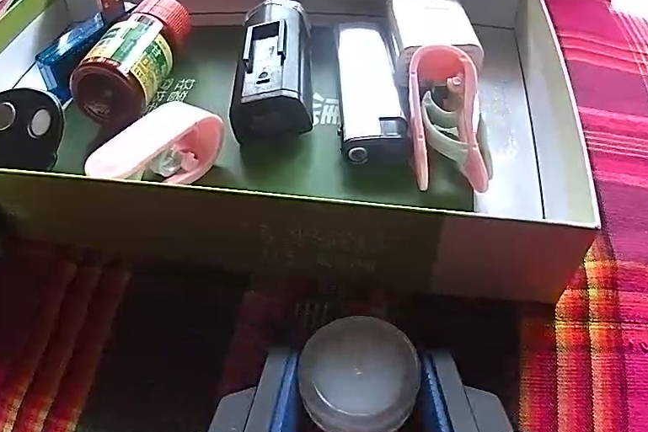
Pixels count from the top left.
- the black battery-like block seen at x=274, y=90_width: 2.6 cm
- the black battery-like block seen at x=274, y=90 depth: 16.4 cm
